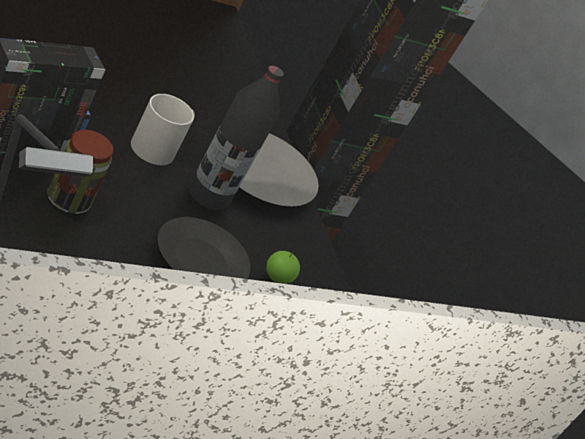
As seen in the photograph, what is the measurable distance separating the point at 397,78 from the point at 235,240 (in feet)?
4.313

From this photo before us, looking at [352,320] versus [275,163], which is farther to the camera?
[275,163]

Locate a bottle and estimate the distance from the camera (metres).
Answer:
[238,142], 1.997 metres

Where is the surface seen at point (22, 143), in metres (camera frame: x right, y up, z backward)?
(-0.485, 0.137, -1.933)

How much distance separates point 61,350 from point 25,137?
863 mm

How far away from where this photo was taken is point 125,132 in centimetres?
215.3

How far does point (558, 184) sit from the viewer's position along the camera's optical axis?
4.883 m

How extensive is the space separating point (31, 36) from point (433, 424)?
1.264 metres

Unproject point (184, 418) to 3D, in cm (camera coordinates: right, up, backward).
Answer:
(-13.0, -23.9, -129.6)

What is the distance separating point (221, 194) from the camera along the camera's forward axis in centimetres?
207.2

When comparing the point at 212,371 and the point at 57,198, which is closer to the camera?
the point at 212,371

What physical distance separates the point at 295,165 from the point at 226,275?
1.441 ft

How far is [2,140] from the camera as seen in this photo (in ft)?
6.260

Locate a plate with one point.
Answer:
(202, 248)

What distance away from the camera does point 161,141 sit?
2.084 metres

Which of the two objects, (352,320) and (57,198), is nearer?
(352,320)

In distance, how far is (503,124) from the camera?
200.49 inches

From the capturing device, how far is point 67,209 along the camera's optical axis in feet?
6.198

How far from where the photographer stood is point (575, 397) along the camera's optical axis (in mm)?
1515
